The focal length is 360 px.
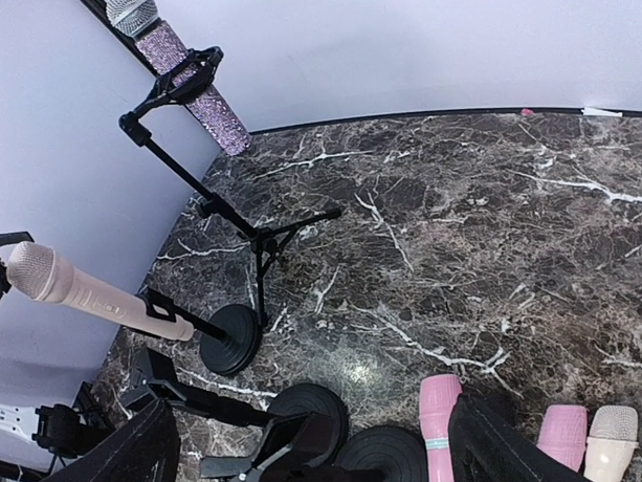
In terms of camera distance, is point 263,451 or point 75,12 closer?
point 263,451

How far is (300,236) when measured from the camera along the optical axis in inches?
21.82

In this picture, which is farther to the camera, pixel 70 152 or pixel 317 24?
pixel 70 152

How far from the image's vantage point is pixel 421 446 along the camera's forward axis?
296mm

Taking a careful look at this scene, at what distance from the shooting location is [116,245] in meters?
0.730

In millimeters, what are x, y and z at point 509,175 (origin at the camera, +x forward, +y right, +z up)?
(419, 246, 85)

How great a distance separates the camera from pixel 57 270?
0.778 feet

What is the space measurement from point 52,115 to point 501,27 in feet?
2.710

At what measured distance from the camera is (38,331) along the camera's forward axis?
1.924 feet

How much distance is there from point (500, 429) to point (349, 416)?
0.328 meters

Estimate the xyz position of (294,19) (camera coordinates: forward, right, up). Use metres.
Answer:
(0.513, -0.041, 0.364)

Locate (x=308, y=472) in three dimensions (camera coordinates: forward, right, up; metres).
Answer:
(0.203, -0.008, -0.152)

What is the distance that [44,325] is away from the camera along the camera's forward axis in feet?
1.964

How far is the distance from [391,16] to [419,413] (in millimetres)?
508

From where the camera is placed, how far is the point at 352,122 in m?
0.649

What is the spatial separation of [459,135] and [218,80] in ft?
1.748

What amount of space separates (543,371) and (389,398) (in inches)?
6.43

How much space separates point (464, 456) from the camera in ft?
0.277

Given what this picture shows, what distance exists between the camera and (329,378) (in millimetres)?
403

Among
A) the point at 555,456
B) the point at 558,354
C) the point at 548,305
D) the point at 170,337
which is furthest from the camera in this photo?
the point at 170,337

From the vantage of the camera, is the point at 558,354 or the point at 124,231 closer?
the point at 558,354

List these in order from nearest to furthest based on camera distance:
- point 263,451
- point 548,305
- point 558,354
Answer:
point 263,451 → point 558,354 → point 548,305

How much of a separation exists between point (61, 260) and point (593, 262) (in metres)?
0.514
